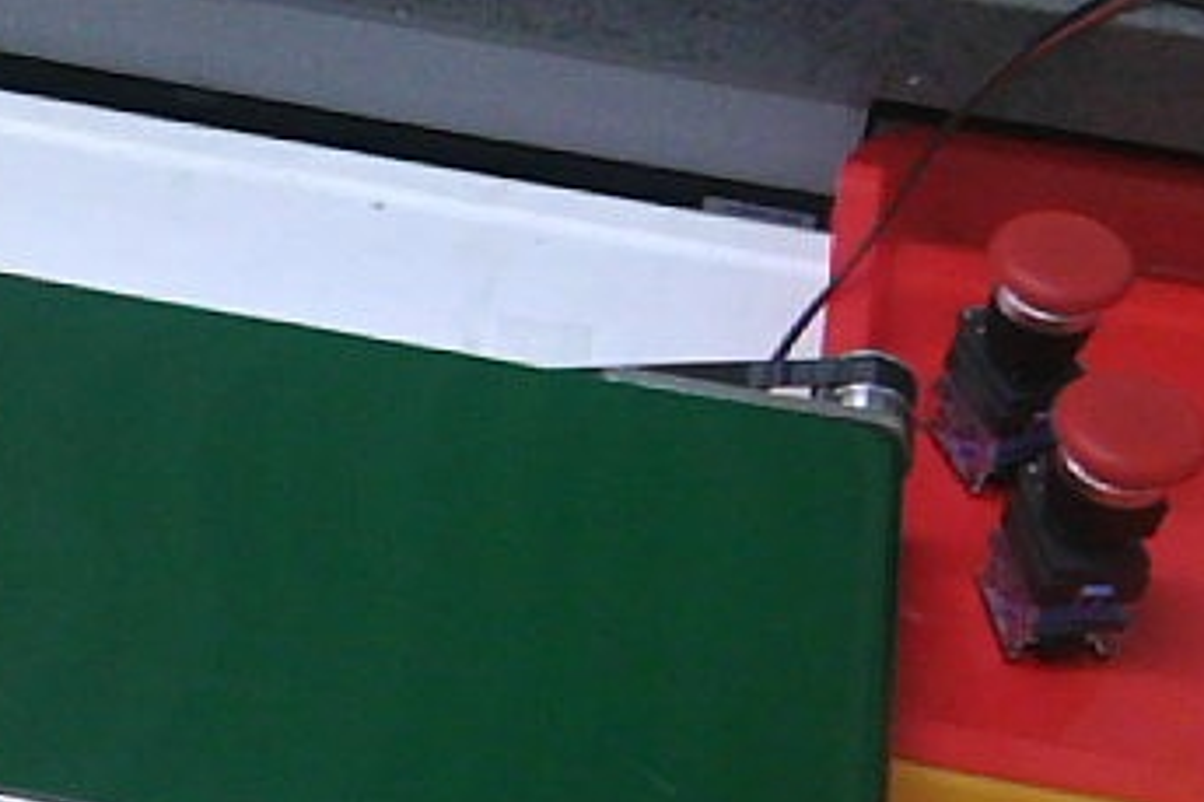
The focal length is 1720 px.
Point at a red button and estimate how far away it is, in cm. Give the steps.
Location: (1062, 264)
Endpoints: (992, 264), (1132, 264)
Span in the image = 1132 - 992 = 140 px
Real span ~ 3.6 cm
Depth = focal length * real span / span in the image = 1720 * 3.6 / 140 = 44.2 cm
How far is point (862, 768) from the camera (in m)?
0.362
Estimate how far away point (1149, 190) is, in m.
0.550
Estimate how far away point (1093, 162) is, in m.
0.548
